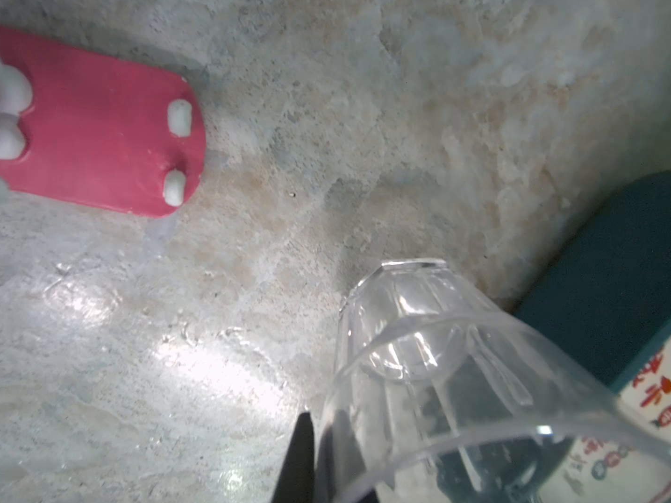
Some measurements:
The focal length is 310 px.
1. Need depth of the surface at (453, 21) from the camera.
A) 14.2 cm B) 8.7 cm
A
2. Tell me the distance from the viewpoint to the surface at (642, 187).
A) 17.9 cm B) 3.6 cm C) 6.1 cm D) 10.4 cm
A
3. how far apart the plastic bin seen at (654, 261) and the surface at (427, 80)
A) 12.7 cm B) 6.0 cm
A
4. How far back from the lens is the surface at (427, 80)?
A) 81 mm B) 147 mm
B
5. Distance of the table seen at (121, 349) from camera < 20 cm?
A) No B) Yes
B
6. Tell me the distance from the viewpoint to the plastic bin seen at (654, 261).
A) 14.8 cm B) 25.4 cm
A
